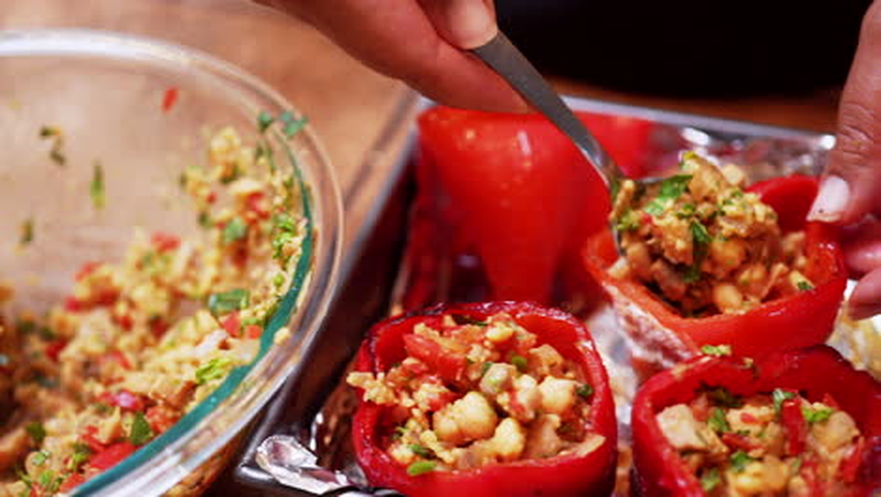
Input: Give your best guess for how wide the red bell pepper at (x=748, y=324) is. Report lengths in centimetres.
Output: About 7.0 cm
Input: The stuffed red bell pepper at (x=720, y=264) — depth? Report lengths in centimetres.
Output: About 46.0 cm
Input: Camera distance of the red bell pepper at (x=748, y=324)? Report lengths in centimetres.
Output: About 45.2 cm
